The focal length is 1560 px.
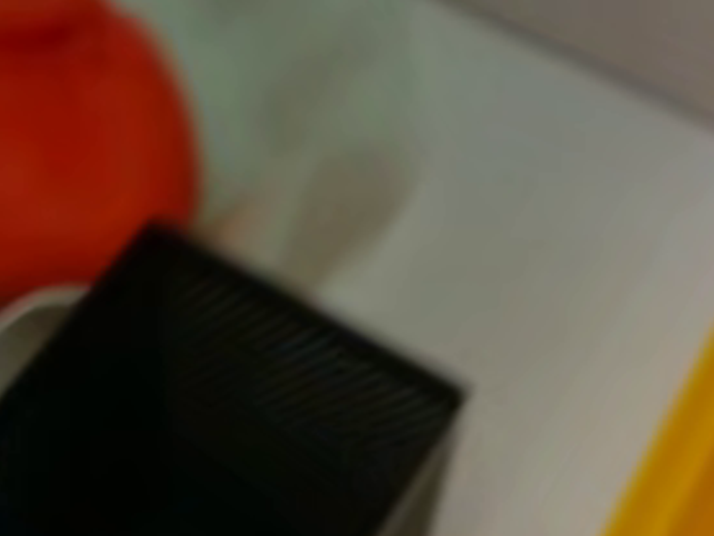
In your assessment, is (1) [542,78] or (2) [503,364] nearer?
(2) [503,364]

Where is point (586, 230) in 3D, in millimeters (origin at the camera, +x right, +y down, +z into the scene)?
(65, -11, 442)

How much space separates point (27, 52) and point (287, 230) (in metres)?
0.078

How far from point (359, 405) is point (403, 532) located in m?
0.034

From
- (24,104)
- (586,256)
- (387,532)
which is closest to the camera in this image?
(387,532)

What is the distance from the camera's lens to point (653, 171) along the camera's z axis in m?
0.456

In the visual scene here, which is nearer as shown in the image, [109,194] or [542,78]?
[109,194]

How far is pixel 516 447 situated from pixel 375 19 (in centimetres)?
11.9

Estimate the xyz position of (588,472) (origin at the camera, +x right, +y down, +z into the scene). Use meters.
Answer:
(0.059, 0.053, 0.398)

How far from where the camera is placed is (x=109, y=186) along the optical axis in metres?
0.382

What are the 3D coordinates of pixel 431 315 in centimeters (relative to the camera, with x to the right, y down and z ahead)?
(2.0, 1.3, 42.3)

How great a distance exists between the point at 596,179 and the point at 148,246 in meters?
0.189

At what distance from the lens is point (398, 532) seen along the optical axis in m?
0.273

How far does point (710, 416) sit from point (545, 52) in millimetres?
221

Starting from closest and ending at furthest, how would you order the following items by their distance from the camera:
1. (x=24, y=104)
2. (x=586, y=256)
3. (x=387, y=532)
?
(x=387, y=532) → (x=24, y=104) → (x=586, y=256)

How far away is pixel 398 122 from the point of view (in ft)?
1.402

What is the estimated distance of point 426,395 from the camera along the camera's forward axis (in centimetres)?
28.7

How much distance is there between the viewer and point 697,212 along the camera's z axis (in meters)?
0.448

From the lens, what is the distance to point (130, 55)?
389 millimetres

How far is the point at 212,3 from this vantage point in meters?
0.464

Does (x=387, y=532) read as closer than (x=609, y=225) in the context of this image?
Yes

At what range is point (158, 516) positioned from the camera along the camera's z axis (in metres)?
0.380

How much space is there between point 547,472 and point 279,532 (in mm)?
73
